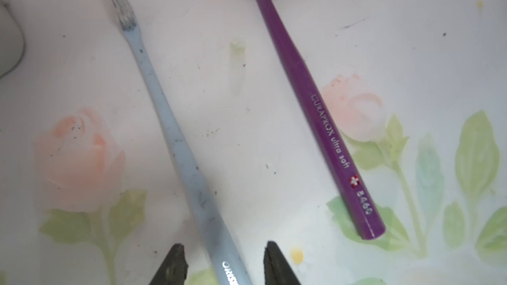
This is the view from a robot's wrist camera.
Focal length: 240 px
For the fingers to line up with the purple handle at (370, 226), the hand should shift 3 inches right.
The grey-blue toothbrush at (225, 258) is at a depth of 5 inches.
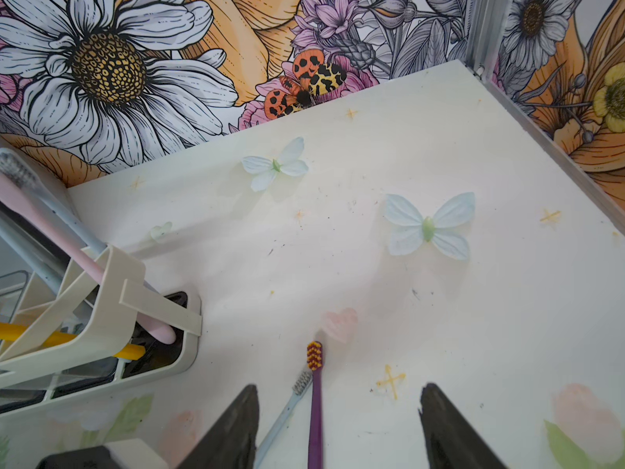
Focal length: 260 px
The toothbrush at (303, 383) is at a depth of 10 inches.
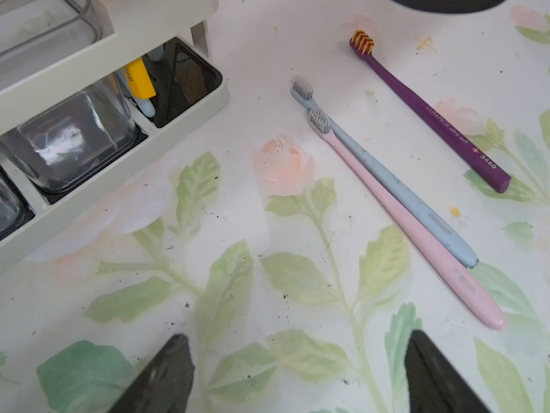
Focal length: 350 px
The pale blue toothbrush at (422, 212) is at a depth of 9 inches.
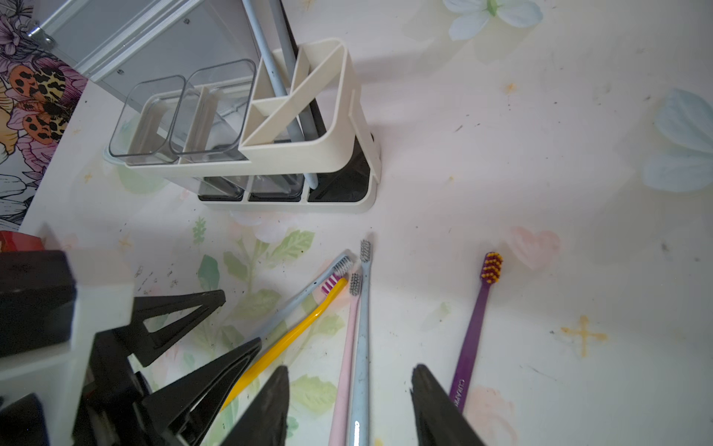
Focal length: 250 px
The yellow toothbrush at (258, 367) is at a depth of 10 inches.
